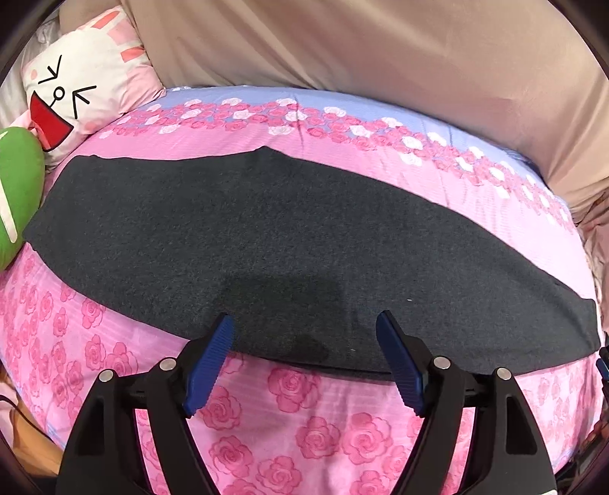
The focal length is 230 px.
Of the spot at pixel 375,211 and the rose bedspread near 305,419, the one farther from the camera is the spot at pixel 375,211.
The spot at pixel 328,341 lies at a distance from the spot at pixel 375,211 of about 132 mm.
The distance from the camera to the dark grey pants near 267,229 comes out to 200 mm.
A string stretched from the dark grey pants near 267,229 to the spot at pixel 261,251 would measure 22 mm.
The pink rose bedsheet near 324,411 has a depth from the camera of 135 mm.
Judging by eye, the spot at pixel 261,251 is 190 mm from the camera.
The camera depth at the spot at pixel 153,106 is 369 mm.
In this image, the depth of the spot at pixel 127,222 is roughly 188 mm.
